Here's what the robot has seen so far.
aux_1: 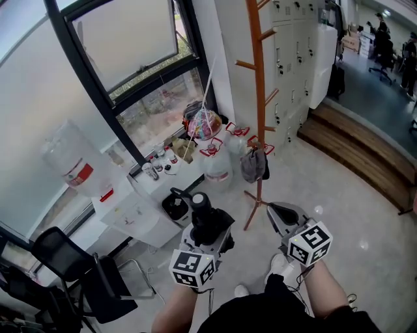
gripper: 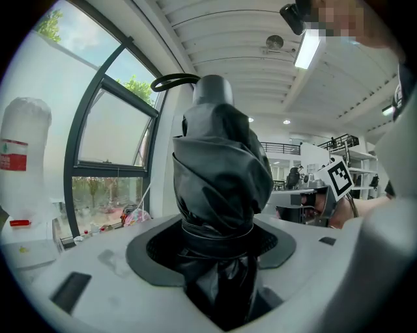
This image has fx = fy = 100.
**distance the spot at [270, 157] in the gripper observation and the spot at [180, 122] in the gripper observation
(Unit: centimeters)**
About 749.8cm.

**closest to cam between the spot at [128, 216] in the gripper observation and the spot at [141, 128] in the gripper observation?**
The spot at [128, 216] in the gripper observation.

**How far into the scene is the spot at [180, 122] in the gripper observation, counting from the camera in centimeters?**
About 115.2cm.

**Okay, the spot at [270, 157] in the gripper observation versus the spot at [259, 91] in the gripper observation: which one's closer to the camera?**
The spot at [259, 91] in the gripper observation.

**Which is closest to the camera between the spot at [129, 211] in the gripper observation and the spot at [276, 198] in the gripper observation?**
The spot at [276, 198] in the gripper observation.

